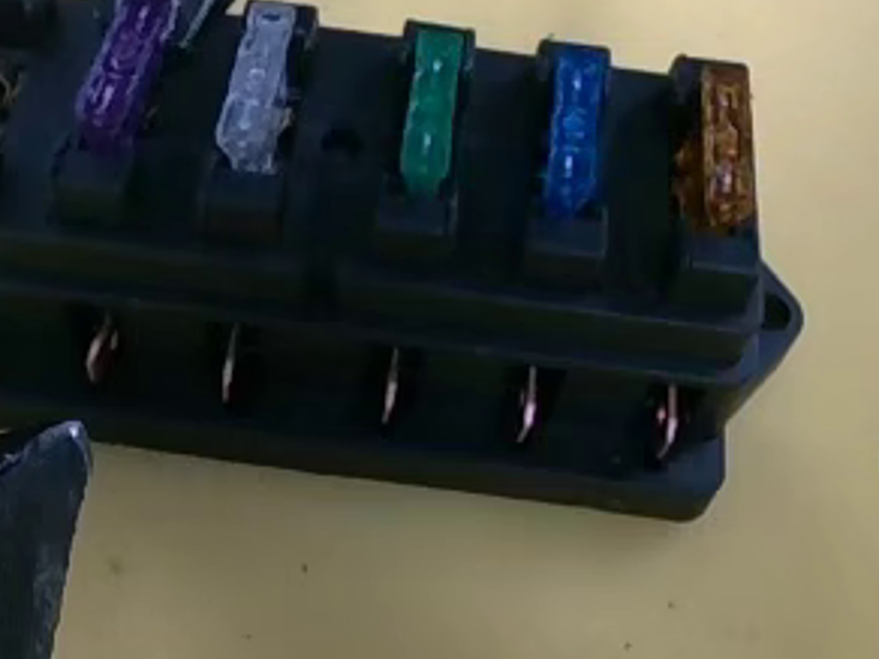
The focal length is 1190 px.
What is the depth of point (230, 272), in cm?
12.2
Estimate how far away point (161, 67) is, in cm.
12.5
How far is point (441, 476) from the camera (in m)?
0.140
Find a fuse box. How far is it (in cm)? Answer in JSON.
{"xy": [323, 266], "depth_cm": 12.3}
